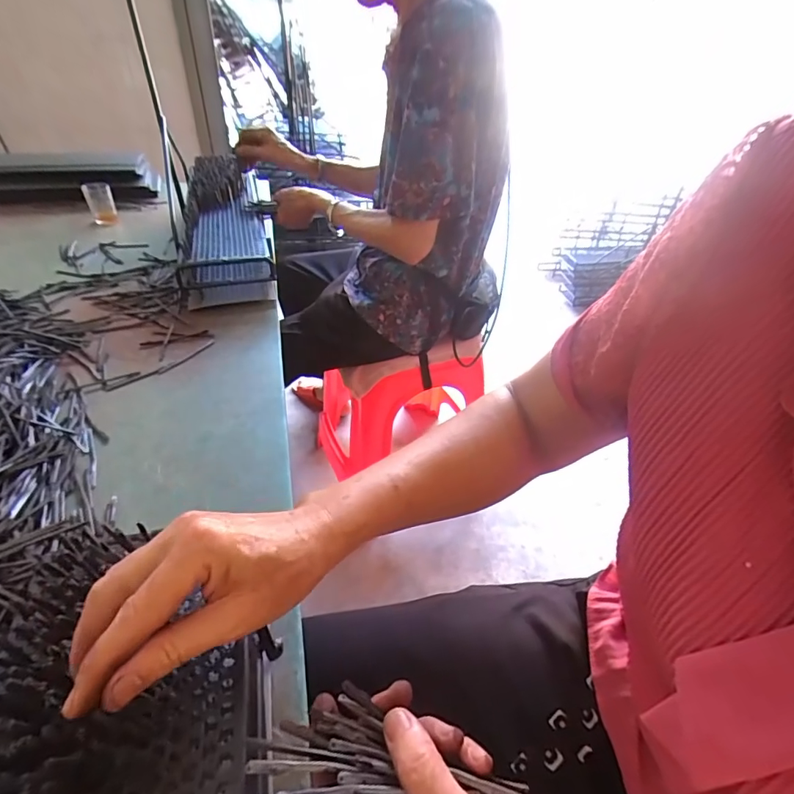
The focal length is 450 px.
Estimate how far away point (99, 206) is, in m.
1.014
